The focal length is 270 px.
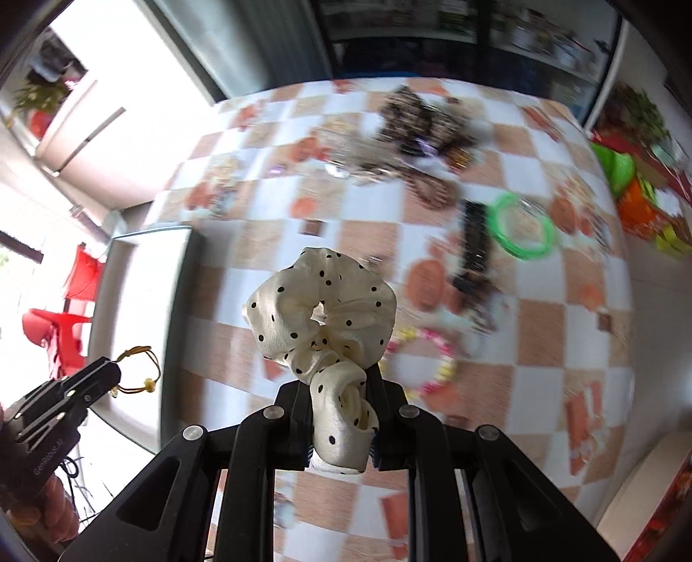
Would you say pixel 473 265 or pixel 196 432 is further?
pixel 473 265

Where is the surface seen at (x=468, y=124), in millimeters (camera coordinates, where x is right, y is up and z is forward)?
(186, 244, 291)

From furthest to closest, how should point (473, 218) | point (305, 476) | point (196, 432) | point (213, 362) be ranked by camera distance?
point (213, 362) → point (473, 218) → point (305, 476) → point (196, 432)

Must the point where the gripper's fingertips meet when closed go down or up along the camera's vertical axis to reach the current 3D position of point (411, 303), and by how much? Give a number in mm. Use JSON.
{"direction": "up", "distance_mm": 29}

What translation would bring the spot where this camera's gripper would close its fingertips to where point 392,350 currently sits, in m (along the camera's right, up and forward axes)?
(0.049, -0.015, 0.112)

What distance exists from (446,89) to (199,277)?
48.2 cm

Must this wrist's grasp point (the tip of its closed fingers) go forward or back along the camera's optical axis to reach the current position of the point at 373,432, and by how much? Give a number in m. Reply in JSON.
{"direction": "back", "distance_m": 0.059}

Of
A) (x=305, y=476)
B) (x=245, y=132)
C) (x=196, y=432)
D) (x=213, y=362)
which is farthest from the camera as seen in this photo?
(x=245, y=132)

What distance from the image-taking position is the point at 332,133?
33.1 centimetres

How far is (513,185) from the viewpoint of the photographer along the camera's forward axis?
253mm

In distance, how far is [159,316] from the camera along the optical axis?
12.05 inches

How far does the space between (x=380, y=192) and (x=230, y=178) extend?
0.225 m

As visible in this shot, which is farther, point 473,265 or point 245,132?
point 245,132

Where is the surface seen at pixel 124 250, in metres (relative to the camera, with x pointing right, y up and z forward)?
(-0.377, 0.078, 0.351)

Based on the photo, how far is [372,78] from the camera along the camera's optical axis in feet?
1.179

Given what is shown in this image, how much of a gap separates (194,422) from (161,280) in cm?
20.0

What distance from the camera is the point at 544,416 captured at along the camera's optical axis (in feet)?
0.612

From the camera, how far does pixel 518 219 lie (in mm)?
243

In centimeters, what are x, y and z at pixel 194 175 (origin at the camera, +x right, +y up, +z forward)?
(-24.6, 20.3, 37.2)

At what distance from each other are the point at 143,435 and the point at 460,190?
0.535 meters

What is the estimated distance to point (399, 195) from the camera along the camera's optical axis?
28.2 centimetres

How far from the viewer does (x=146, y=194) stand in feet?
3.544

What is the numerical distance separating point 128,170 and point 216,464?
1.386 meters

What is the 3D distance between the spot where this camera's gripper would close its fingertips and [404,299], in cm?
14.1

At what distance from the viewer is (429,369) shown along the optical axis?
0.229m

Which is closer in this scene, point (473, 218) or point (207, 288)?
point (473, 218)

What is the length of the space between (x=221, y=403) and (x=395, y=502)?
0.215 m
